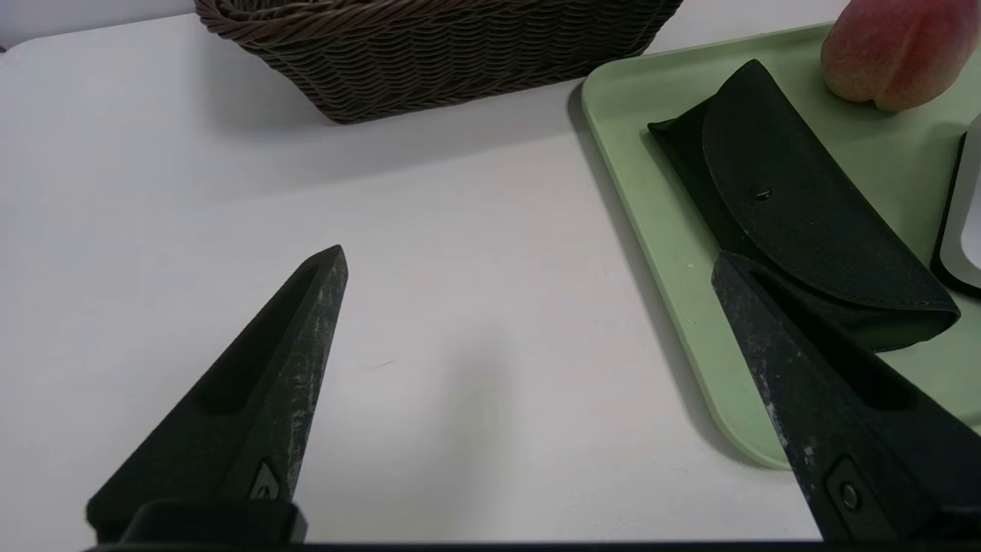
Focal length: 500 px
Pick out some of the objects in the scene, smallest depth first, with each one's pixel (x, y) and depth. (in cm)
1. white and black object: [956, 261], 24.1 cm
2. brown wicker basket: [357, 60], 27.5 cm
3. red peach: [897, 55], 27.5 cm
4. green tray: [903, 163], 29.6 cm

